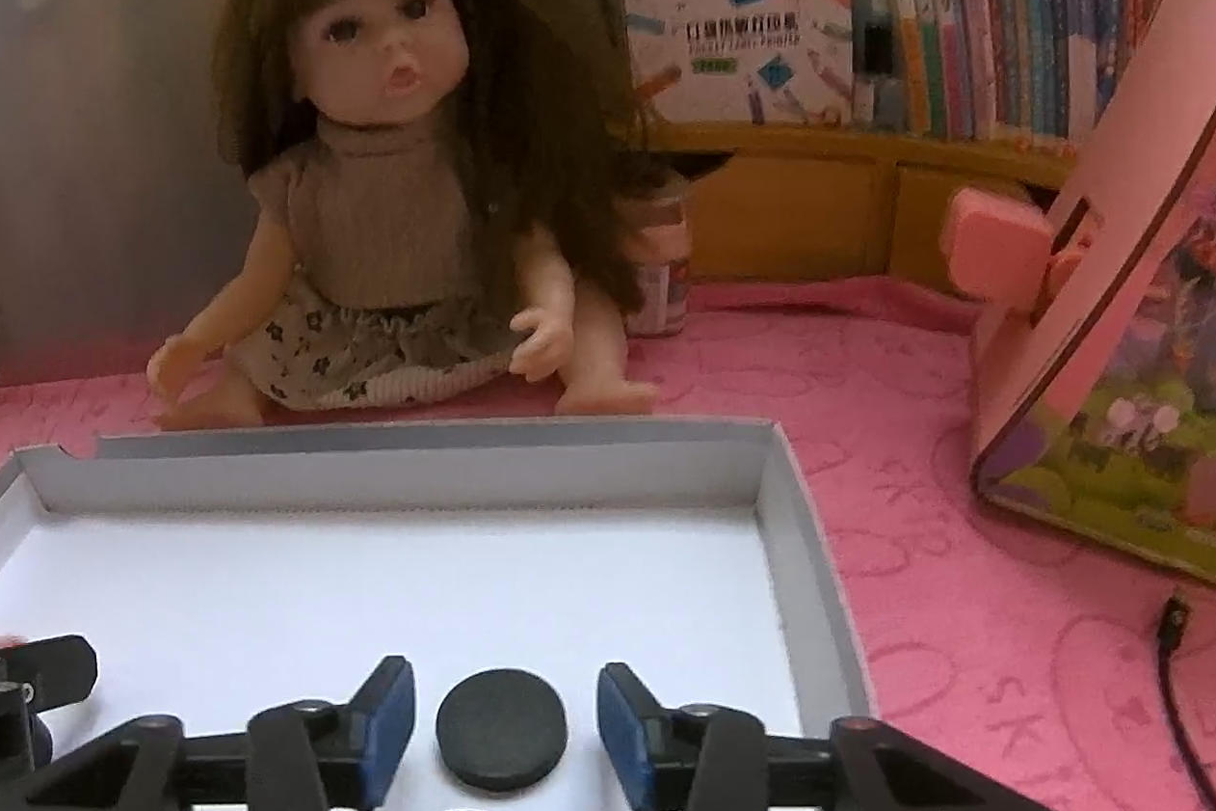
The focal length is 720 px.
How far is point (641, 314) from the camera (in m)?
0.315
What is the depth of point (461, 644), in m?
0.202
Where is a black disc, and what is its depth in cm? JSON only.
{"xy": [501, 729], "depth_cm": 17.3}
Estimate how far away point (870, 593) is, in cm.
20.2
